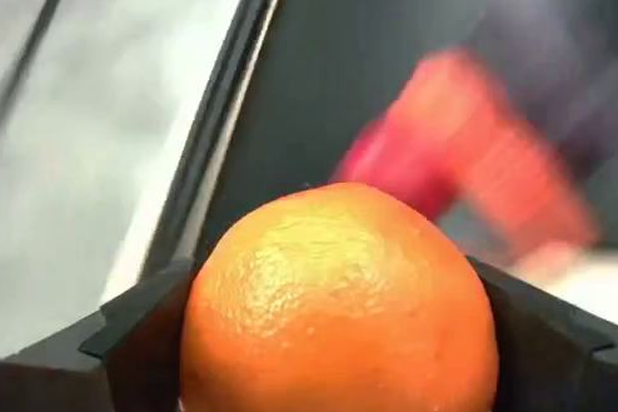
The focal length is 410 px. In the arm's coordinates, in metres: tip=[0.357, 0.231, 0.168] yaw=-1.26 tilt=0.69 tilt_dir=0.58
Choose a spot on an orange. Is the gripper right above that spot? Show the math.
Orange: pixel (339, 308)
Going straight down, the gripper lands at: (326, 279)
Offset right in the image ≈ 0.007 m
Offset up in the image ≈ -0.011 m
Image right, in the arm's axes = (cos(yaw), sin(yaw)) = (cos(-1.26), sin(-1.26)) = (0.306, -0.952)
Image up, in the arm's axes = (-sin(yaw), cos(yaw)) = (0.952, 0.306)
Move = offset right · image right + offset up · image up = 0.007 · (0.306, -0.952) + (-0.011) · (0.952, 0.306) = (-0.008, -0.010) m
Target = tip + move = (0.357, 0.231) + (-0.008, -0.010) = (0.349, 0.221) m
Distance to move = √((-0.008)² + (-0.010)²) = 0.013 m
Lined up (within 0.02 m)? 0.013 < 0.02, so yes
